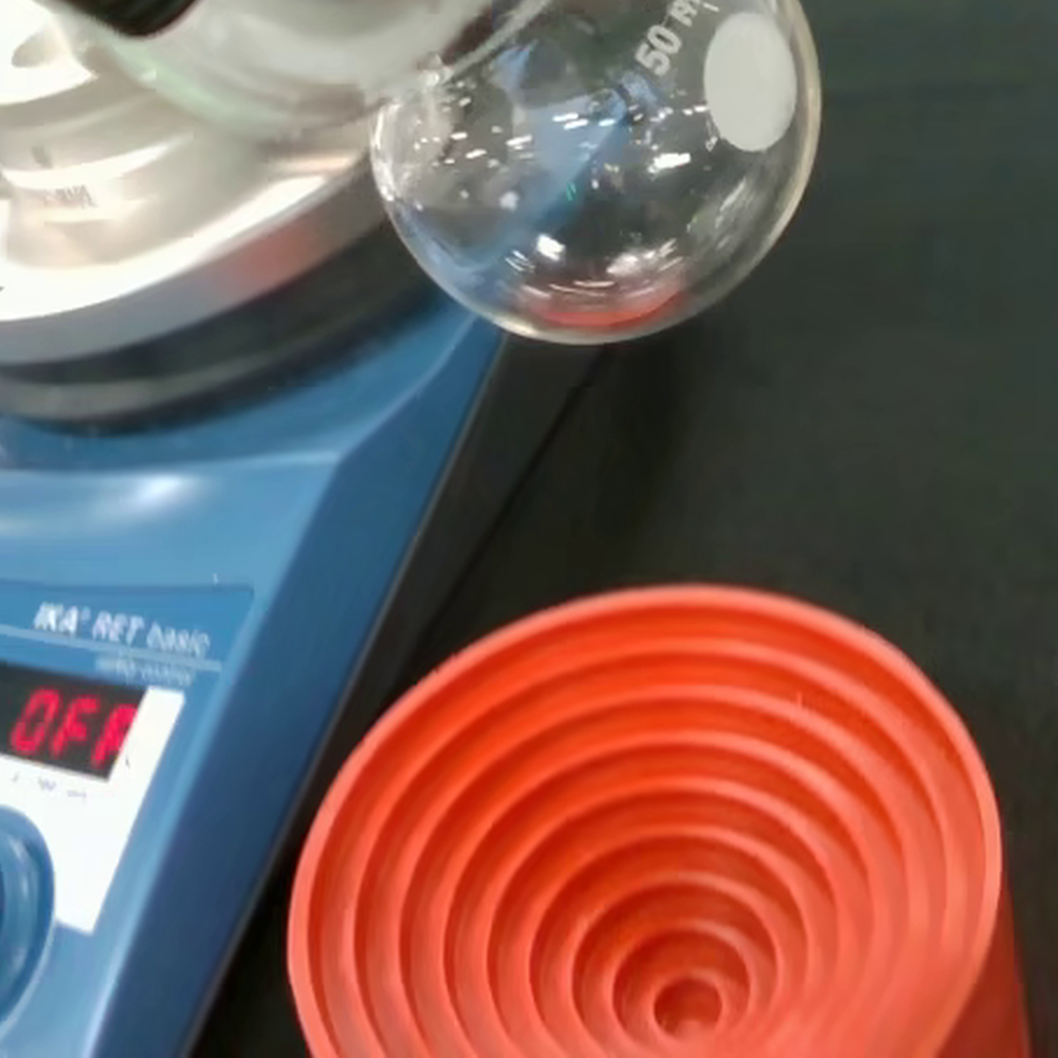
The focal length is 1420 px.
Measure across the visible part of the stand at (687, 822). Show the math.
True size ≈ 9.4 cm
Endpoints: (315, 822), (1000, 822)
Apparent size = 1000 - 315 = 685 px
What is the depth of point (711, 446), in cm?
32.5
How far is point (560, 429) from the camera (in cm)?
34.7
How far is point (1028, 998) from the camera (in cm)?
20.8
